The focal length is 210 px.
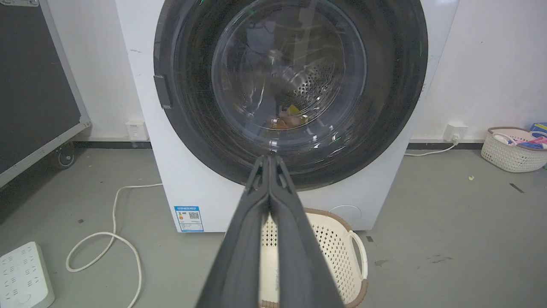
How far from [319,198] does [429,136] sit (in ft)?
3.09

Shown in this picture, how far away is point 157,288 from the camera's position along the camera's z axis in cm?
52.6

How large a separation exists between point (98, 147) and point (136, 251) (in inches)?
31.91

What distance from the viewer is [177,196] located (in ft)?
1.85

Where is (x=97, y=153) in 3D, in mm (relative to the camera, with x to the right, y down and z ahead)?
(-930, 24, 1083)

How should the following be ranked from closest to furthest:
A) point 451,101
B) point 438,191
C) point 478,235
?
point 478,235 < point 438,191 < point 451,101

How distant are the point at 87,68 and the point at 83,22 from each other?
0.19 metres

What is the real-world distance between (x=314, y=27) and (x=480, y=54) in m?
1.05

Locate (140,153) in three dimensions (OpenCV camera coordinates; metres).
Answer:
(-0.698, 0.022, 1.092)

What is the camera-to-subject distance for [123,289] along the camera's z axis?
1.714 feet

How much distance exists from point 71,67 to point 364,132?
1254 mm

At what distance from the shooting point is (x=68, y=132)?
3.004ft

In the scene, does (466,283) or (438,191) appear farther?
(438,191)

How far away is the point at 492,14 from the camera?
0.83 meters

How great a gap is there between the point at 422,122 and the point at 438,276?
2.578 ft

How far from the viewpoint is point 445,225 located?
2.364 feet

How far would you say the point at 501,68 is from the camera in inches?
37.42

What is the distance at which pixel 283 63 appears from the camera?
433mm

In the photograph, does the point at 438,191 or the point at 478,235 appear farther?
the point at 438,191

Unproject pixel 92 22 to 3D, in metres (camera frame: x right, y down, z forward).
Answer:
(-0.750, -0.529, 0.822)

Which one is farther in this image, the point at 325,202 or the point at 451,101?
the point at 451,101

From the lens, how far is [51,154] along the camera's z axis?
0.90 metres

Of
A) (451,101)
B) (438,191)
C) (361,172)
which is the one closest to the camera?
(361,172)
